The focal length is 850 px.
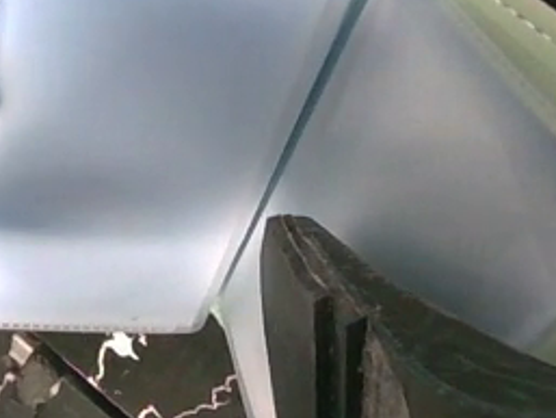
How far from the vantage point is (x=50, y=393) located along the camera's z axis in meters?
0.257

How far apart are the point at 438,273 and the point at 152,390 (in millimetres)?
114

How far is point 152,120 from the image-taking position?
0.141 metres

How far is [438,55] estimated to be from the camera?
124mm

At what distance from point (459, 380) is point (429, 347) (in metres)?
0.011

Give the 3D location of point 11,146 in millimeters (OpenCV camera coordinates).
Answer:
(-45, -10, 138)

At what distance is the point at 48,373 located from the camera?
253 mm

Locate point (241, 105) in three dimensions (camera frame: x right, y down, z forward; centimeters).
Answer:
(-0.6, -1.7, 14.2)

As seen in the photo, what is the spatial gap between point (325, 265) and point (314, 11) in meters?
0.040

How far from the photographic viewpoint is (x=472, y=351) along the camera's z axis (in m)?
0.089

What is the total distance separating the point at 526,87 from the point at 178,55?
5.1 centimetres

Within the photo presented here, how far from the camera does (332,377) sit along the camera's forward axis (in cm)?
10.8

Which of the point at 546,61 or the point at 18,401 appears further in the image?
the point at 18,401

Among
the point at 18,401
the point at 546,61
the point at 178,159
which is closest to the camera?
the point at 546,61

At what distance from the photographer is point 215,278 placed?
0.564ft

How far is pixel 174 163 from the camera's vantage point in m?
0.149

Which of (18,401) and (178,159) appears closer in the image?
(178,159)

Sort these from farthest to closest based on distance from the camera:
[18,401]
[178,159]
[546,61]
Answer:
[18,401] → [178,159] → [546,61]

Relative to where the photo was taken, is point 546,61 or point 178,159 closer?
point 546,61

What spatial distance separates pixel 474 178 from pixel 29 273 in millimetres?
83

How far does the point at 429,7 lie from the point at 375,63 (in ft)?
0.045

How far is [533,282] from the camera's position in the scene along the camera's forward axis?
12.8 cm

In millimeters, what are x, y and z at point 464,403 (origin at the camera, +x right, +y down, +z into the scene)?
(13, 14, 67)
